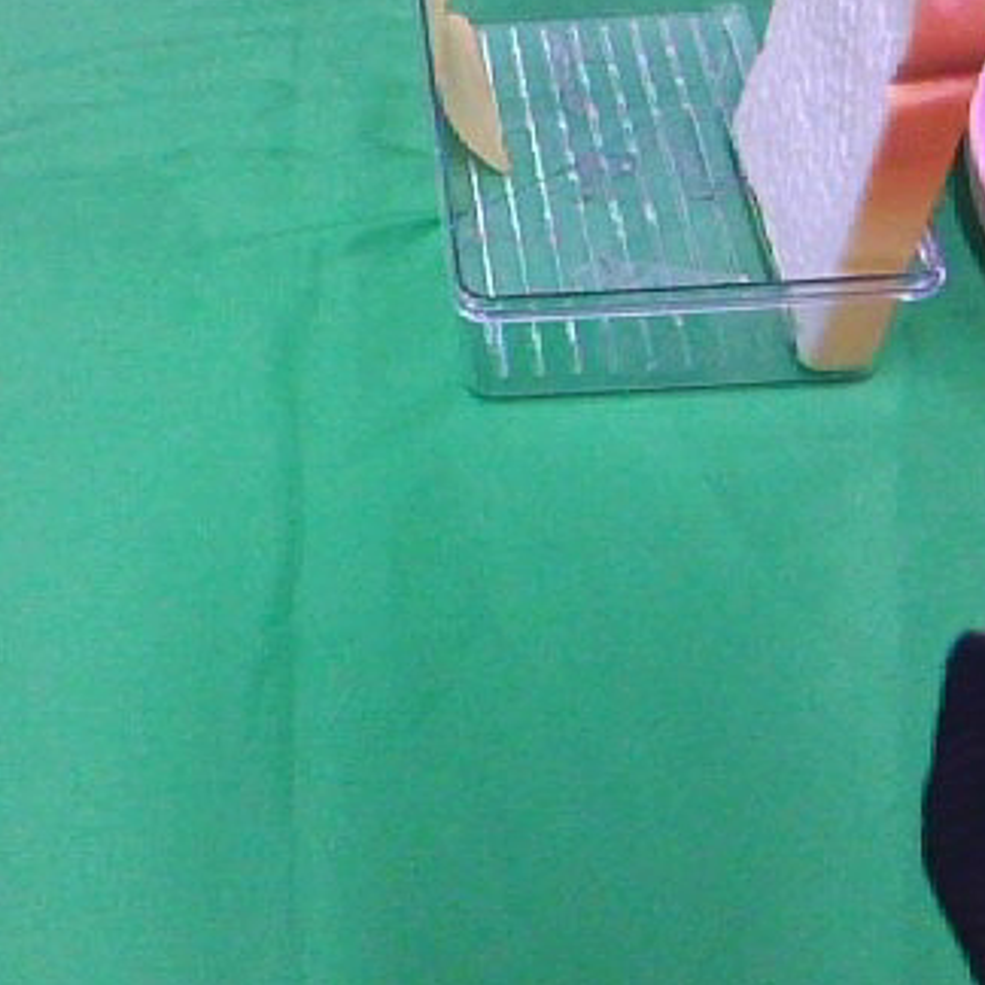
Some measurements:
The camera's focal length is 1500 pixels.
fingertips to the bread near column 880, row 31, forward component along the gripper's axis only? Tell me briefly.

Something like 10.8 inches.

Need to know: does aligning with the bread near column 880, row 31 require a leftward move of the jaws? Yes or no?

no

